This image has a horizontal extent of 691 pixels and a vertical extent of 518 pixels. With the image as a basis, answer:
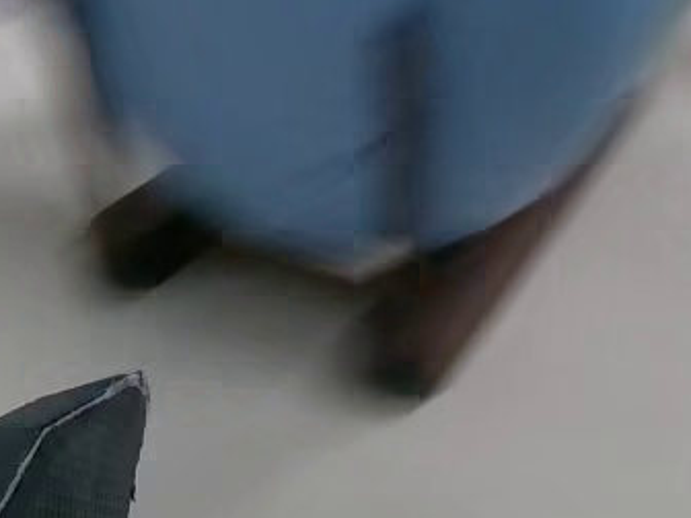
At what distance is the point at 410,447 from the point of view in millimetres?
183

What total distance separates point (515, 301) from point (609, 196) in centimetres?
6.4

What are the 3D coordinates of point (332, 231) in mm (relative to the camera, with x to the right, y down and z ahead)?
(-4, -7, 220)

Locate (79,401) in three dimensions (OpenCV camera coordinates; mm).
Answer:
(-28, 15, 83)

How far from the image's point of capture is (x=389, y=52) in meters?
0.172

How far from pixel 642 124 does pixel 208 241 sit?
165 millimetres

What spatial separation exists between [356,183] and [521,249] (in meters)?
0.059

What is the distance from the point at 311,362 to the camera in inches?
8.17

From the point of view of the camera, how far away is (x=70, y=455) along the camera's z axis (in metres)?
0.077

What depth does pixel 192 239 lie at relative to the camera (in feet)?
0.826

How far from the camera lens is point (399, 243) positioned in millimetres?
217

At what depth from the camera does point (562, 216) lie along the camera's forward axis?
0.255 meters

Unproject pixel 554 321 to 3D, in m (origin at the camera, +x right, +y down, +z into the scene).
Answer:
(0.056, 0.017, 0.215)

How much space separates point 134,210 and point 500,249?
0.361ft

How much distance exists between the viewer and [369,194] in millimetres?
205

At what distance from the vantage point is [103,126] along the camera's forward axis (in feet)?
0.774
